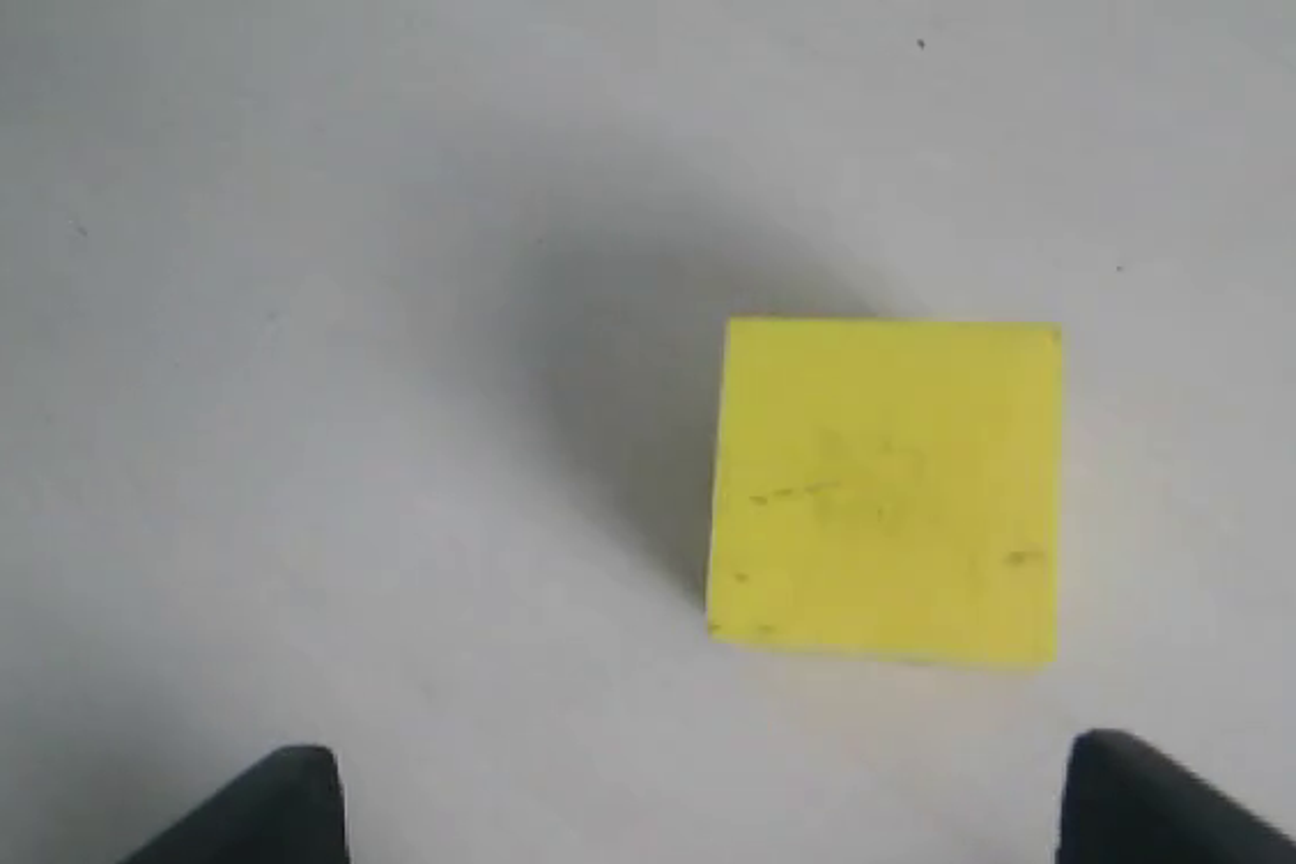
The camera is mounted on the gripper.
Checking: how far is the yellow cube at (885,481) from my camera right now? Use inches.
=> Its depth is about 7.9 in.
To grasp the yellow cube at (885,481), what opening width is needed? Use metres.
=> I'd estimate 0.059 m.
